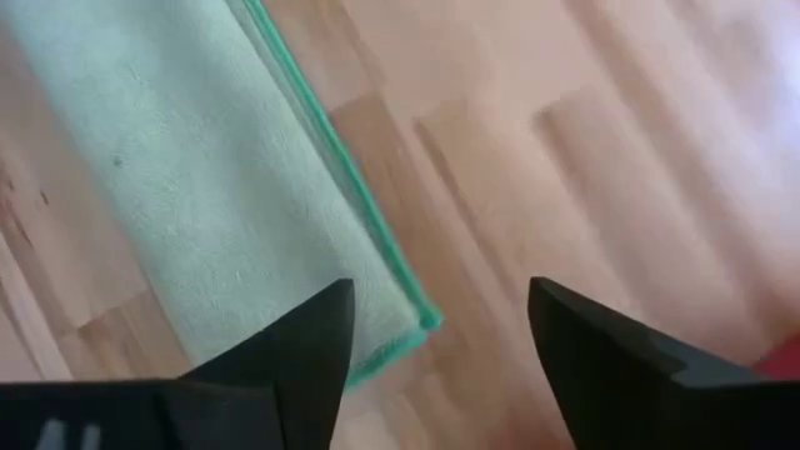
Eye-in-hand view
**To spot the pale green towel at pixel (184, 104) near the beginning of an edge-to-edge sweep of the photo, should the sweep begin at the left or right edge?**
left

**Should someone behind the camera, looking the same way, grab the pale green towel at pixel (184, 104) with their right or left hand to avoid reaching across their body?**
left

